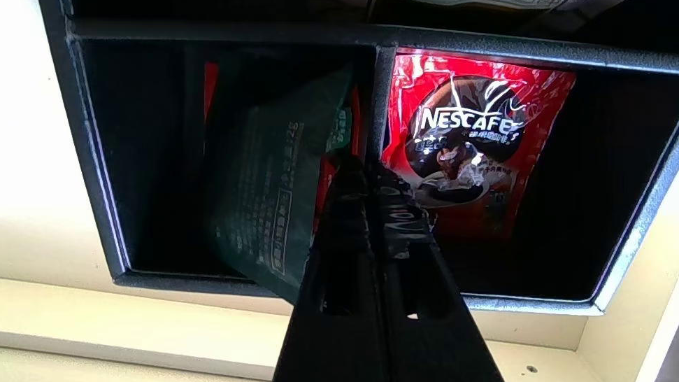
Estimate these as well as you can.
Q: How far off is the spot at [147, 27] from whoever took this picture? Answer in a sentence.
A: In camera coordinates, the spot at [147, 27] has a depth of 13.2 centimeters.
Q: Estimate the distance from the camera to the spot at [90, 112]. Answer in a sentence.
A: Along the camera's viewing axis, the spot at [90, 112] is 14.2 centimeters out.
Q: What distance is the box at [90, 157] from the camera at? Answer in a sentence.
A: The depth of the box at [90, 157] is 14.7 centimeters.
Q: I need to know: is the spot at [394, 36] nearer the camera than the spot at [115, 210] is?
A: yes
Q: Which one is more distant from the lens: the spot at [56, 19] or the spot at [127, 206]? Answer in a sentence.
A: Of the spot at [56, 19] and the spot at [127, 206], the more remote from the camera is the spot at [127, 206].
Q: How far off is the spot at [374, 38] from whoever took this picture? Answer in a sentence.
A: The camera's distance to the spot at [374, 38] comes out to 13.5 centimeters.
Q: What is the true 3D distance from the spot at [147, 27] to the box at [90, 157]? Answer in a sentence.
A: The box at [90, 157] lies at a distance from the spot at [147, 27] of about 4.8 centimeters.
